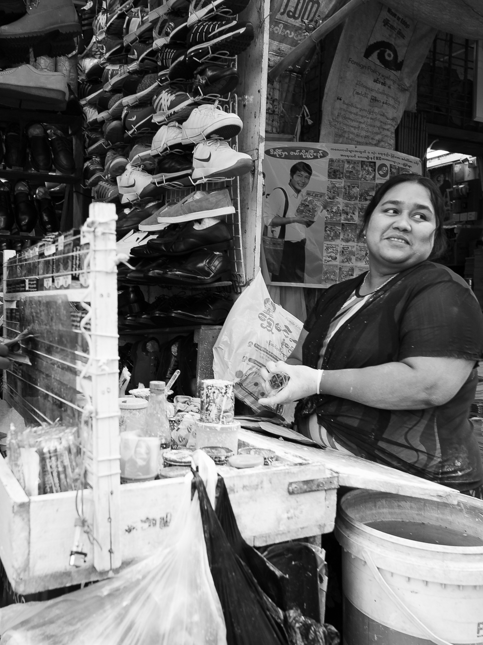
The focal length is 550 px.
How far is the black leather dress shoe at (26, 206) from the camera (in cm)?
399.4
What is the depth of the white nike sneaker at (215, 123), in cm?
250.0
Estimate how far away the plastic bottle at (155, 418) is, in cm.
139.8
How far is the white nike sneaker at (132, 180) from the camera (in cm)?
324.4
